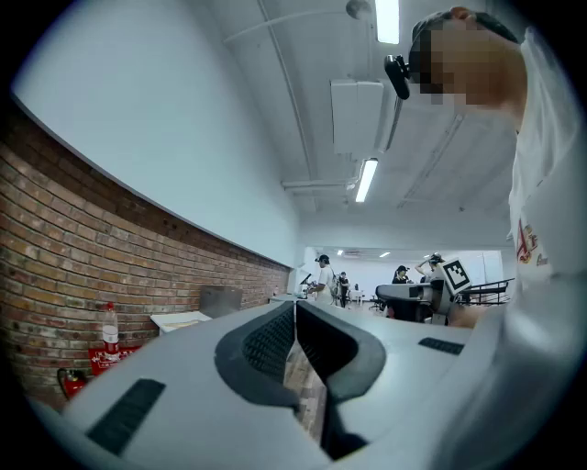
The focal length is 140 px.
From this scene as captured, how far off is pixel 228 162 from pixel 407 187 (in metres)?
3.64

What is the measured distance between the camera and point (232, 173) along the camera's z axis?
1192 mm

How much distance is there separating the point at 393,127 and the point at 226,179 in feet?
6.31

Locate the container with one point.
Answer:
(220, 300)

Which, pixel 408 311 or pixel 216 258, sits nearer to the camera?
pixel 408 311

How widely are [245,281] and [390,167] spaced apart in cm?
323.1

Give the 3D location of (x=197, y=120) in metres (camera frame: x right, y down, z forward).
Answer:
(-0.690, -0.825, 0.714)

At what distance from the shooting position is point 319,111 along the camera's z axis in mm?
1522

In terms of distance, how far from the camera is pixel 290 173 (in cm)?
265.0

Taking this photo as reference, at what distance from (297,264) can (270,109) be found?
335.5 cm

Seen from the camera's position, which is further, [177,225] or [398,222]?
[398,222]

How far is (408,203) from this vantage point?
3334 millimetres

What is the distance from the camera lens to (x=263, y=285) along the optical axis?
7.338 feet

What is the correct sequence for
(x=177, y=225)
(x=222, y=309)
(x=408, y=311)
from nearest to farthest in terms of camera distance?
(x=408, y=311) → (x=177, y=225) → (x=222, y=309)

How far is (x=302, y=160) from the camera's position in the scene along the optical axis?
2299 millimetres

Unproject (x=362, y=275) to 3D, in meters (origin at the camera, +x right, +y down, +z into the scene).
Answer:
(2.594, 1.543, 4.725)

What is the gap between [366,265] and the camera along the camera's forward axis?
478.2 centimetres

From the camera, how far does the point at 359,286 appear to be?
182.58 inches

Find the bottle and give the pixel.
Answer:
(109, 322)
